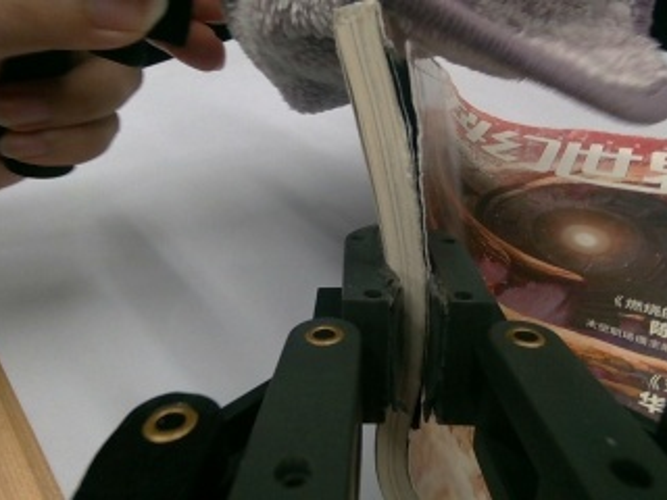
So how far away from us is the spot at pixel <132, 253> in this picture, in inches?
That's 9.3 inches.
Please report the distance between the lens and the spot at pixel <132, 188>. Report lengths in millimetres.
About 282 millimetres from the camera.
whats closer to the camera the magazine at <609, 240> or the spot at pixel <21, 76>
the spot at pixel <21, 76>
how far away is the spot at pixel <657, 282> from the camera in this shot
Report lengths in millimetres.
Estimated at 178 millimetres.
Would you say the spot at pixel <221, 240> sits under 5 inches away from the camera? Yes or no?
no
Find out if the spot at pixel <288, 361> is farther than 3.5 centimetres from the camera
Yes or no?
yes
